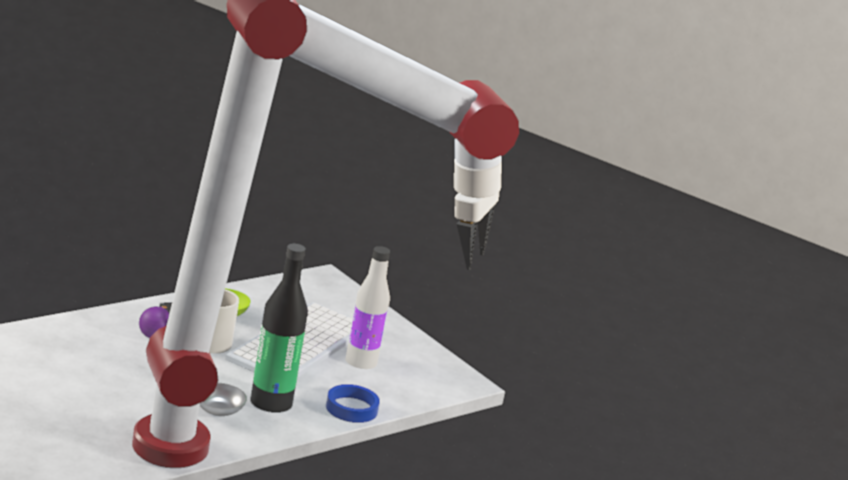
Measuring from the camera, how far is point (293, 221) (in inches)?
209.36

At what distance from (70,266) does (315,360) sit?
177.8cm

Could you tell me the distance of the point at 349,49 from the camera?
260.9cm

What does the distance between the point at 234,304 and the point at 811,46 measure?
10.308 feet

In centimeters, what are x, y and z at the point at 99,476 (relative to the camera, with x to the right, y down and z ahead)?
(-51.1, 37.3, 274.9)

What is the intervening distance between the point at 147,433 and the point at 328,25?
737 millimetres

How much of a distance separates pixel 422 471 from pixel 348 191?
5.381ft

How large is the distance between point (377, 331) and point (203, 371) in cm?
51.5

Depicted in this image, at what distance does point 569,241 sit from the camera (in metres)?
5.555

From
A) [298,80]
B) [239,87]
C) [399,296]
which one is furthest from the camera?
[298,80]

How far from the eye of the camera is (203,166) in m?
5.581

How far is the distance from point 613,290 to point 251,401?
7.898 feet

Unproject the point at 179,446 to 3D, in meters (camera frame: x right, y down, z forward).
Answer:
(-0.393, 0.332, 2.804)

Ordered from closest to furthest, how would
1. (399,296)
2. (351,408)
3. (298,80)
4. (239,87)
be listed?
(239,87) → (351,408) → (399,296) → (298,80)

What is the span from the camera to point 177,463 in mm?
2799

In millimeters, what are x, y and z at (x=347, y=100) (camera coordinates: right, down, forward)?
(-280, -510, 6374)

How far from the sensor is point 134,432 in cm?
282.4

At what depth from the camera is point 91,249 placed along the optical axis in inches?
192.97

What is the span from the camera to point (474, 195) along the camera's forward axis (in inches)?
110.27

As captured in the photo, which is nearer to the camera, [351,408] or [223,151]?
[223,151]

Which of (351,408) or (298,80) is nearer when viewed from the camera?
(351,408)

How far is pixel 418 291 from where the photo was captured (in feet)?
16.499
